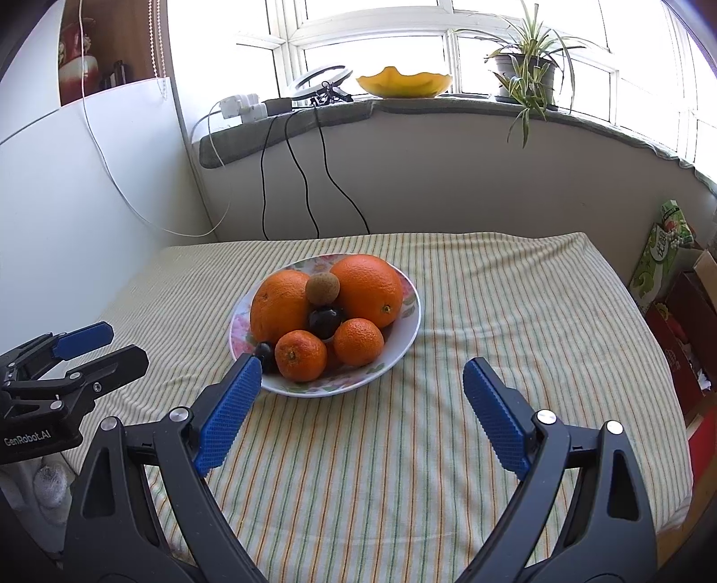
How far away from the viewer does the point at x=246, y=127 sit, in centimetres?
48.4
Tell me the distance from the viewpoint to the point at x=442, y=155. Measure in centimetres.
45.8
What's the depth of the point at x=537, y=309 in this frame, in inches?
9.9
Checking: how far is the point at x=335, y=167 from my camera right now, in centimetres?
50.3
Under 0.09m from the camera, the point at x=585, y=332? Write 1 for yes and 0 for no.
0
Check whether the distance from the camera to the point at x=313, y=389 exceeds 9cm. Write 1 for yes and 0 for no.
1
